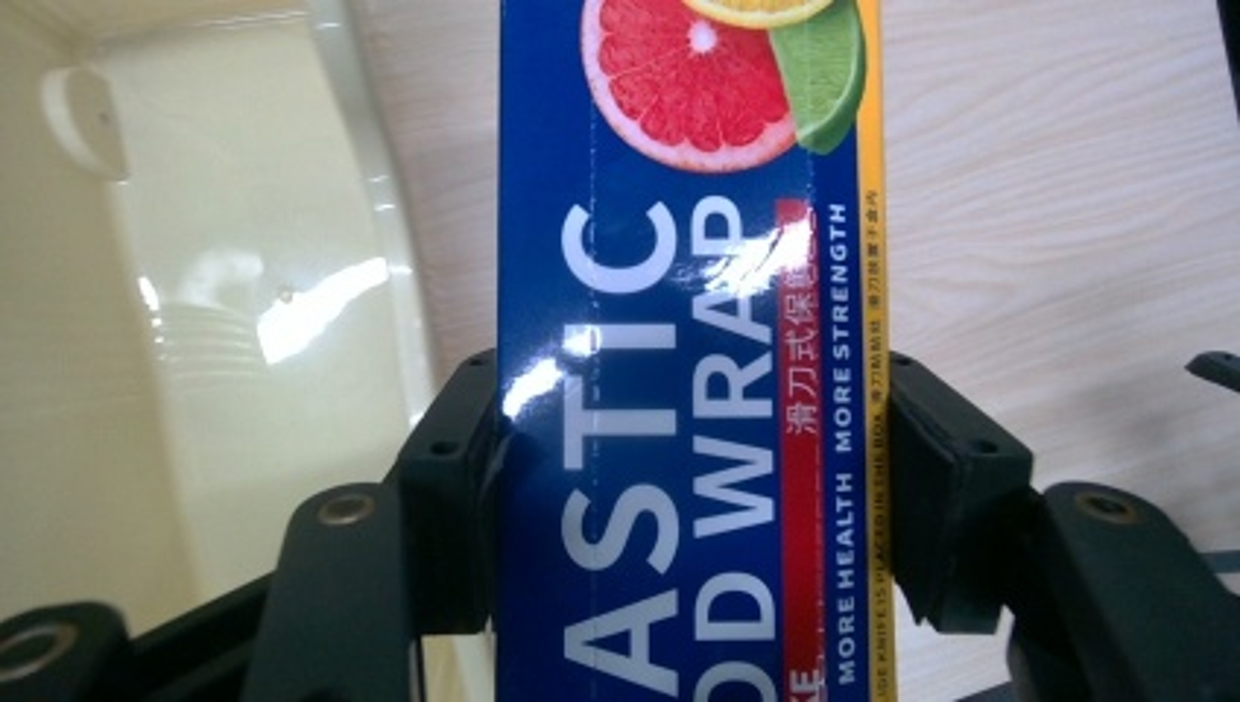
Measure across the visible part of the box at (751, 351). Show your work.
Actual span ≈ 5.3 cm
Edges: (498, 351), (890, 351)
Apparent span = 890 - 498 = 392 px
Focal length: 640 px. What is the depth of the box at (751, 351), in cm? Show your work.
Depth = focal length × actual span / apparent span = 640 × 5.3 / 392 = 8.7 cm
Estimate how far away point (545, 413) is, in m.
0.084
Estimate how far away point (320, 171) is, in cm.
33.0
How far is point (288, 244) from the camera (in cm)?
32.8
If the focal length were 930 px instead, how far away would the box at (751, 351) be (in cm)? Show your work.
Depth = focal length × actual span / apparent span = 930 × 5.3 / 392 = 12.6 cm
